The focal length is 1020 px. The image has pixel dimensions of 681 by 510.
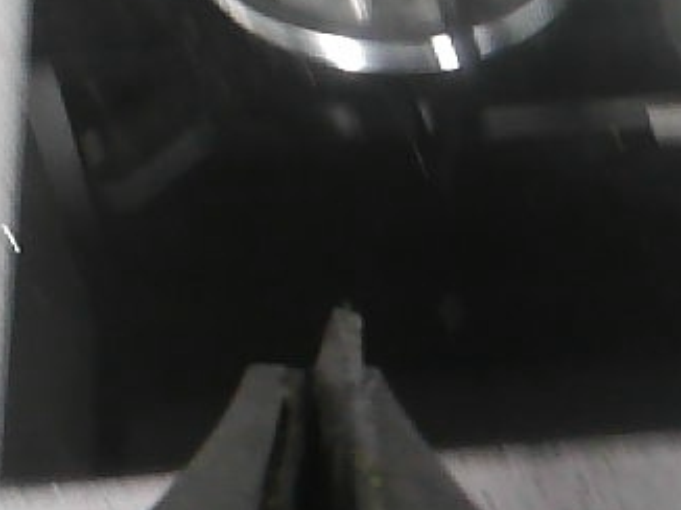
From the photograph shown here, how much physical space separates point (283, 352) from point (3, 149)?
0.132m

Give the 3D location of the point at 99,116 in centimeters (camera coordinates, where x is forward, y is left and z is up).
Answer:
(38.1, 9.0, 5.2)

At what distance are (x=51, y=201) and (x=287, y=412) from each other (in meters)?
0.266

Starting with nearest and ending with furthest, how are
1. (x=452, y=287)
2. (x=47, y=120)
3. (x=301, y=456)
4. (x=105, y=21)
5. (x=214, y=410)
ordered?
(x=301, y=456)
(x=214, y=410)
(x=452, y=287)
(x=47, y=120)
(x=105, y=21)

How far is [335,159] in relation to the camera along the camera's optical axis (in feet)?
1.223

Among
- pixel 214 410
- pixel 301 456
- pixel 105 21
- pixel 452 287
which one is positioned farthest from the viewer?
pixel 105 21

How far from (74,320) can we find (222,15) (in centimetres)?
14.3

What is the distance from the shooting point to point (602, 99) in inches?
15.41

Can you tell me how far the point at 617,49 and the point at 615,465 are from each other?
6.70 inches

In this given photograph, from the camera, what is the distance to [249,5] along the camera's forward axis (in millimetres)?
395

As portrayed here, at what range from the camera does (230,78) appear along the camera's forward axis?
1.284ft

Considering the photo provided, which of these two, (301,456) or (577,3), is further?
(577,3)

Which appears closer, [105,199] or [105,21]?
[105,199]

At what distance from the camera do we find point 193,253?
35.1cm

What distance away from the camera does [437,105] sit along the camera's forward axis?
15.23 inches

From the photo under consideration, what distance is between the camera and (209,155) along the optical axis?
372 mm

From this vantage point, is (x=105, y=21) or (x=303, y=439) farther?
(x=105, y=21)

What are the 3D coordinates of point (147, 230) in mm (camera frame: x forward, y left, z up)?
(355, 67, 8)

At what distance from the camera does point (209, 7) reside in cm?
40.9

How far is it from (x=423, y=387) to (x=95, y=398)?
0.340ft

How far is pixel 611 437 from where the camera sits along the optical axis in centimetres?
32.4

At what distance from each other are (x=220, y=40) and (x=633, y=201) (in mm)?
169

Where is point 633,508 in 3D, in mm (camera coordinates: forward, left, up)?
(314, -88, -76)
